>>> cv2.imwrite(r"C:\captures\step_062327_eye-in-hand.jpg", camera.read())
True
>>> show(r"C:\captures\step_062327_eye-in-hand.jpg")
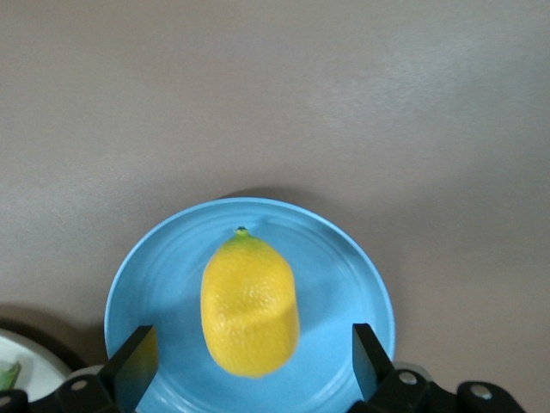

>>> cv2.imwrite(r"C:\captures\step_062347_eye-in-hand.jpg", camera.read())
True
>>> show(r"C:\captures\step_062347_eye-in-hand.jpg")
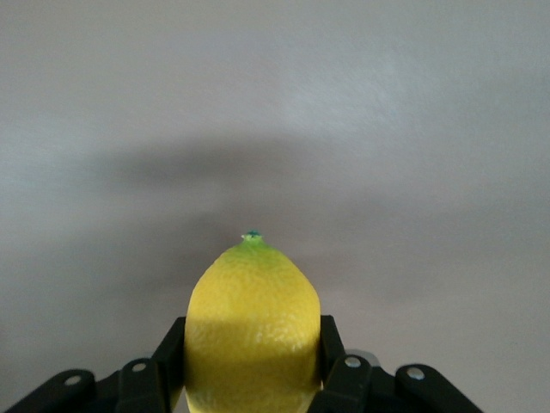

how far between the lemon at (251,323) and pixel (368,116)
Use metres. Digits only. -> 0.154
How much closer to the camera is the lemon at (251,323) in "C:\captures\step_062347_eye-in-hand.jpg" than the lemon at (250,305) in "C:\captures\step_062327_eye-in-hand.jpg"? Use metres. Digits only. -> 0.059
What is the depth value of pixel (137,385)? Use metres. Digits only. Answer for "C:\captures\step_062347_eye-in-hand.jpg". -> 0.102
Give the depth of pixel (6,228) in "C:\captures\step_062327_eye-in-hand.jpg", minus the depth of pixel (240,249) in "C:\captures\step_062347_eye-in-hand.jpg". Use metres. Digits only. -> 0.090
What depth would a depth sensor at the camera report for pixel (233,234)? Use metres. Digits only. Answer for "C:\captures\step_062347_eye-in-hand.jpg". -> 0.232
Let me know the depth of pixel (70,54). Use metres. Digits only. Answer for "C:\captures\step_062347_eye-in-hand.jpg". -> 0.209
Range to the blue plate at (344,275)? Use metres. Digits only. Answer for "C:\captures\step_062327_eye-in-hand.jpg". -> 0.224
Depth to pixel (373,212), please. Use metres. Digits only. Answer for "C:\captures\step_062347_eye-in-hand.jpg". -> 0.227
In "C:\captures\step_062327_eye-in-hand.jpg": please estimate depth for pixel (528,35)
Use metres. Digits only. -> 0.208
